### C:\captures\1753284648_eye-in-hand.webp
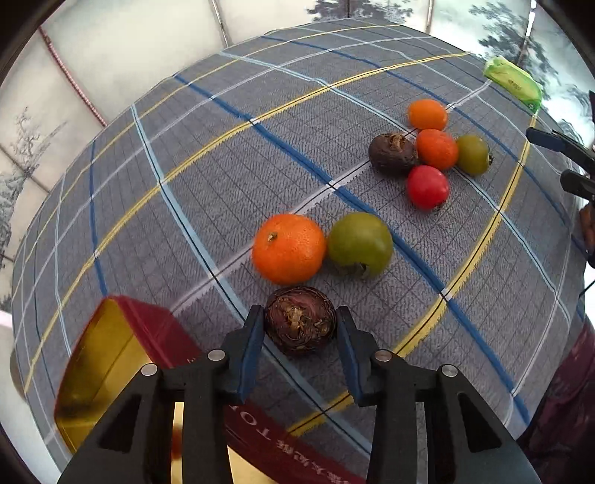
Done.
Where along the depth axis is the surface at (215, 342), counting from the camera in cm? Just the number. 12.7
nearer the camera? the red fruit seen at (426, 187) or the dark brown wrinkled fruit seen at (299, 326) dark brown wrinkled fruit
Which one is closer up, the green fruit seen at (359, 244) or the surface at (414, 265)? green fruit seen at (359, 244)
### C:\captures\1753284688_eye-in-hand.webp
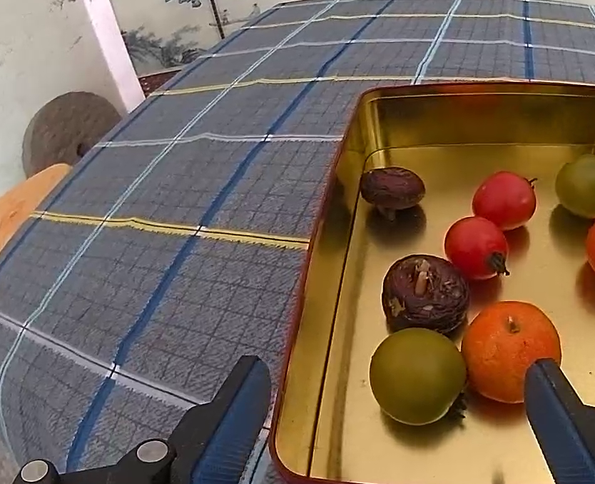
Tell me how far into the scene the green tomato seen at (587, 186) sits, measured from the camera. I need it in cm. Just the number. 18.8
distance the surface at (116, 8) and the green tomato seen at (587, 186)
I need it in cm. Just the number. 176.7
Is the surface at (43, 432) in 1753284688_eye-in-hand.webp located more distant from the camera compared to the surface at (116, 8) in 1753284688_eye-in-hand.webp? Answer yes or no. no
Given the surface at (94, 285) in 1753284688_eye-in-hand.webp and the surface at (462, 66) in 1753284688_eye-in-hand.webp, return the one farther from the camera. surface at (462, 66) in 1753284688_eye-in-hand.webp
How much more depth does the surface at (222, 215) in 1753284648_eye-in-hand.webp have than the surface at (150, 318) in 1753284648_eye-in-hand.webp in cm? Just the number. 5.4
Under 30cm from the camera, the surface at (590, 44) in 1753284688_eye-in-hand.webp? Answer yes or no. no
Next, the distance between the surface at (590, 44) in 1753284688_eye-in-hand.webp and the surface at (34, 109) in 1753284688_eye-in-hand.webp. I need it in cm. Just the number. 165.9
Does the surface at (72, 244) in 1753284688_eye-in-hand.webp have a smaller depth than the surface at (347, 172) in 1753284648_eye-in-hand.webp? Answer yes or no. no
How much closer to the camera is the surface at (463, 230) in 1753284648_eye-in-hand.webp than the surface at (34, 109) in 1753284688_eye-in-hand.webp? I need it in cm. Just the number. 122.3
